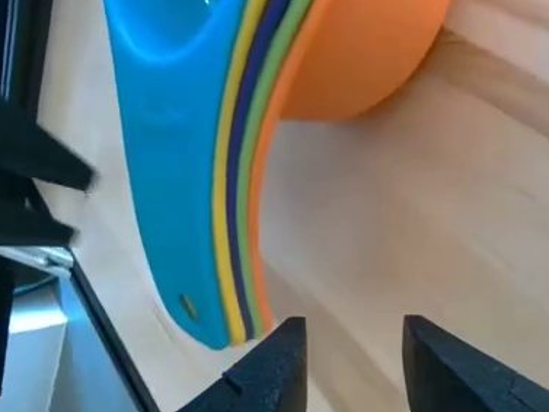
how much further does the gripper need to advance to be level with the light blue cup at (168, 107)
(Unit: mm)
13
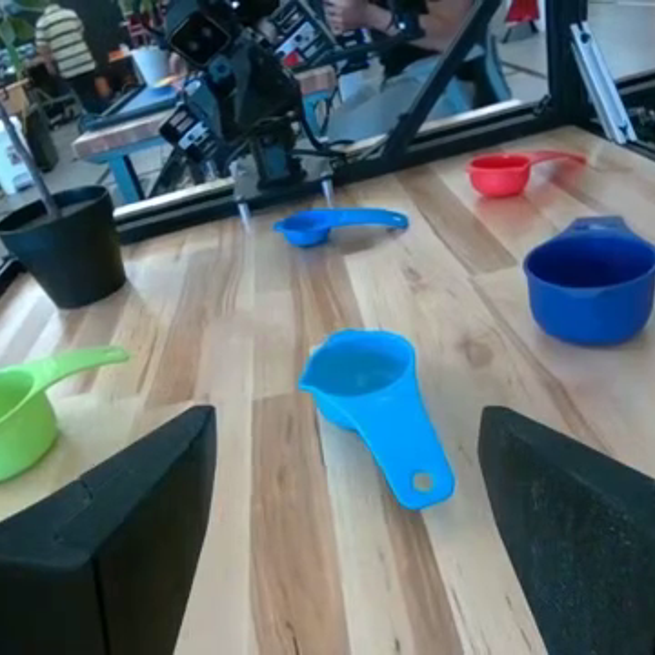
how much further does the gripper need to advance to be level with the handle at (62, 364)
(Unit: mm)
284
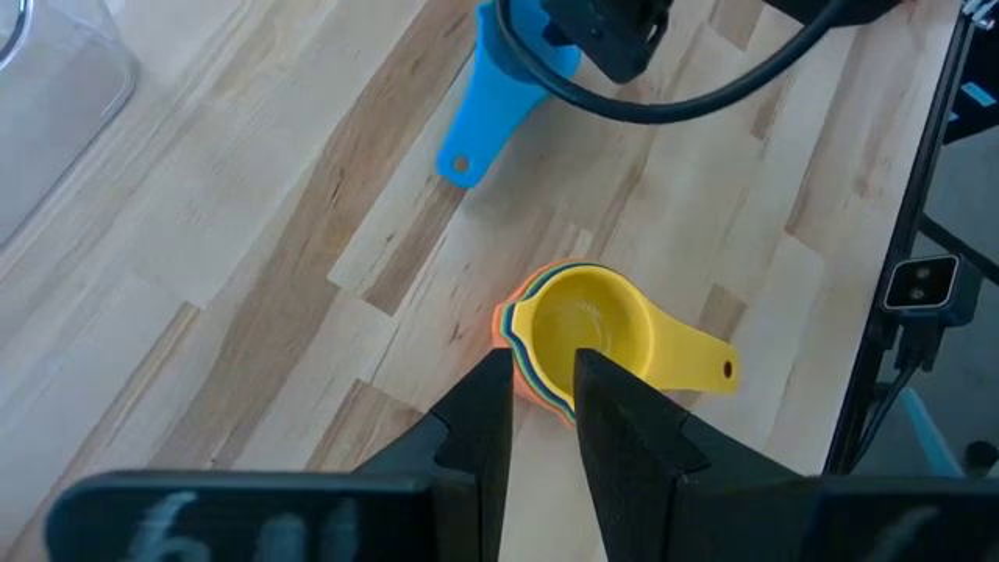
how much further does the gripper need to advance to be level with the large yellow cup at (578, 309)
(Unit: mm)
164
